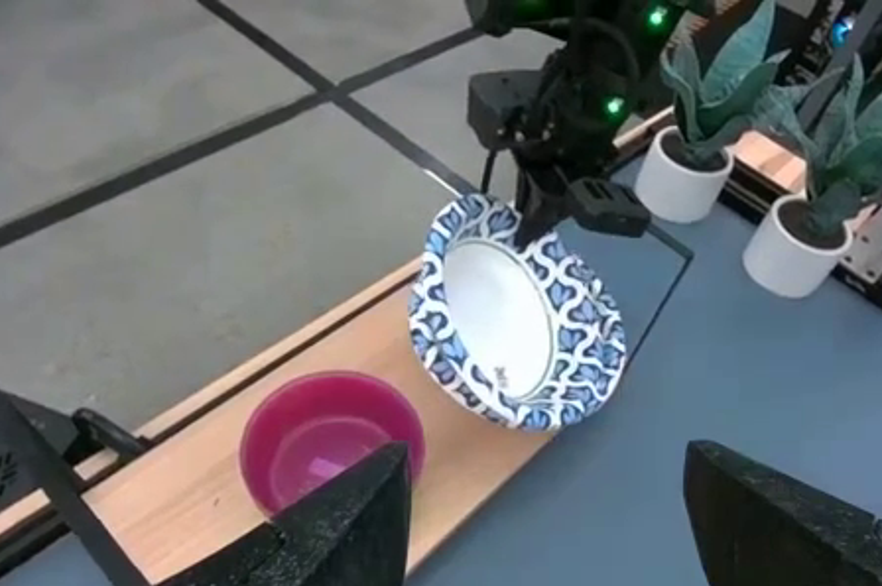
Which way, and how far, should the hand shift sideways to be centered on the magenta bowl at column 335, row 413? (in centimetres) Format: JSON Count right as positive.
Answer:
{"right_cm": -12.4}
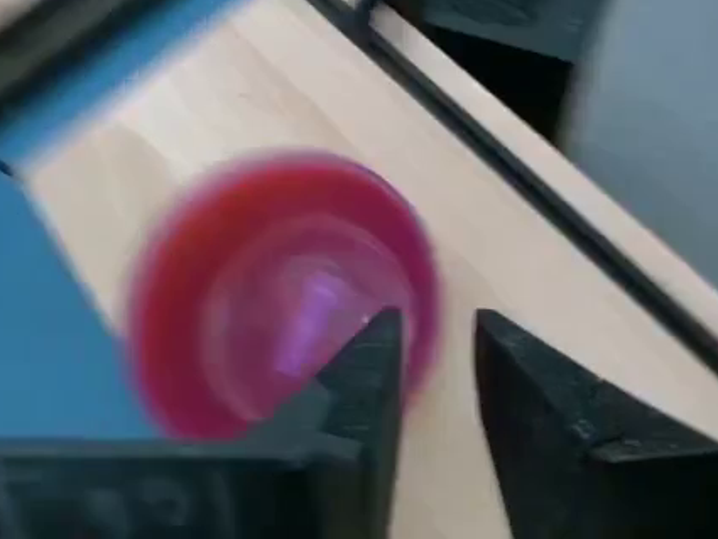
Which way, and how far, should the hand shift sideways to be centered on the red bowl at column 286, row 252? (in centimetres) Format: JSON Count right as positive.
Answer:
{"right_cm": -5.5}
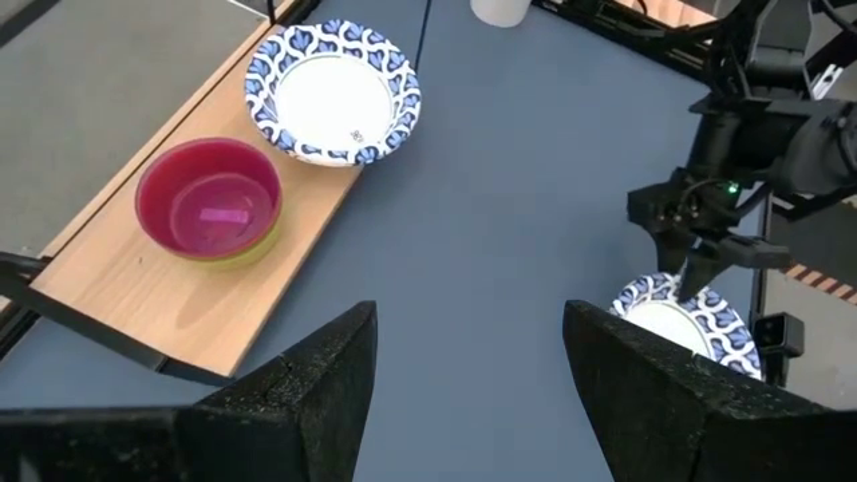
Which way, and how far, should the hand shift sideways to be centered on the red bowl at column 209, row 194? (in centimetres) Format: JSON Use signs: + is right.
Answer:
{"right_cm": -22.3}
